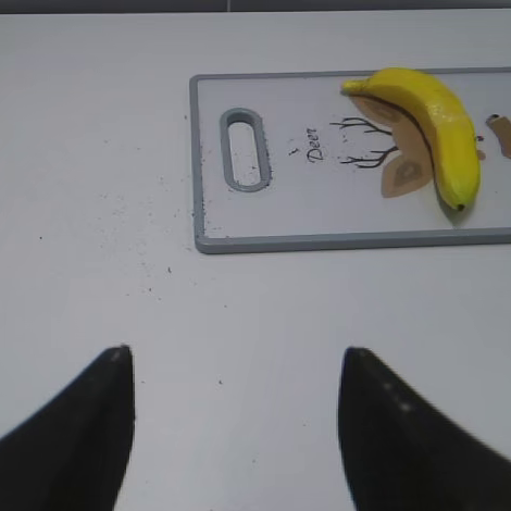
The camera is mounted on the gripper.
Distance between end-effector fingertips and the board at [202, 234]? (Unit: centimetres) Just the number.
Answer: 31
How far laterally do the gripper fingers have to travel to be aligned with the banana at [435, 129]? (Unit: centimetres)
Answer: right: 17
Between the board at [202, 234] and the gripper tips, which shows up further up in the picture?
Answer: the board at [202, 234]
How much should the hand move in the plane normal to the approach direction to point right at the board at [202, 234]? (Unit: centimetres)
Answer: left: 2 and down: 7
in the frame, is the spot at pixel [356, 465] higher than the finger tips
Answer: no
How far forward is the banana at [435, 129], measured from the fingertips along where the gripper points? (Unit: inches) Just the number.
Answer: 14
